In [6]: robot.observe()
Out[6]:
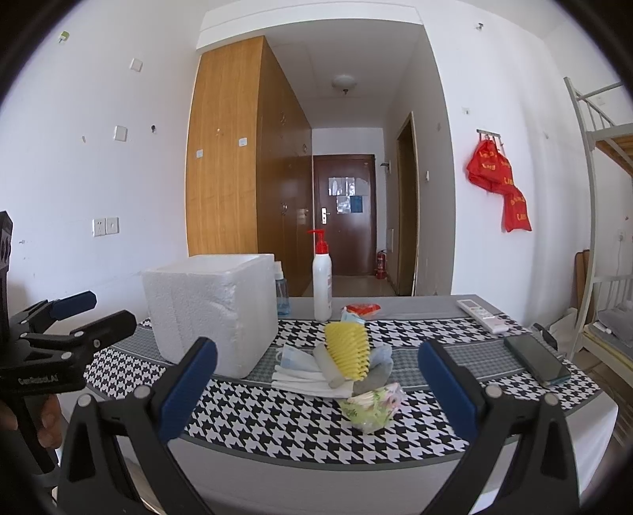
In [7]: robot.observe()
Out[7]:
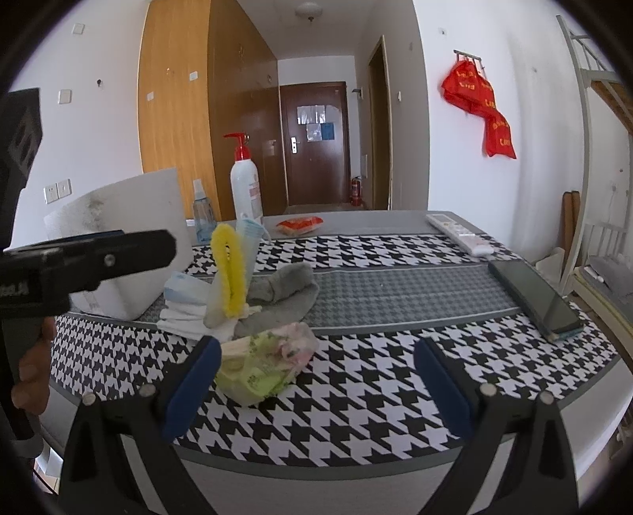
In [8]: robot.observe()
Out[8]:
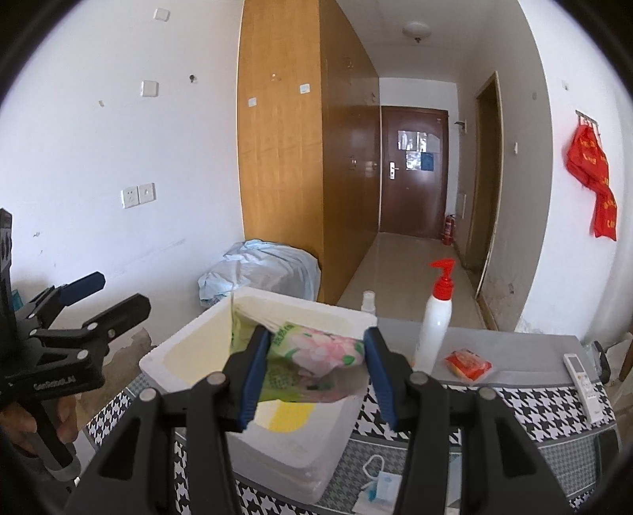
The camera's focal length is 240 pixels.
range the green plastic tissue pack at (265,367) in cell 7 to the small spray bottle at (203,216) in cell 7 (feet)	1.2
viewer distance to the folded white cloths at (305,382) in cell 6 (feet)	1.0
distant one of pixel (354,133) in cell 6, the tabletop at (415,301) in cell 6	pixel (354,133) in cell 6
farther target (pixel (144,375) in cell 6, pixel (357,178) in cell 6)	pixel (357,178) in cell 6
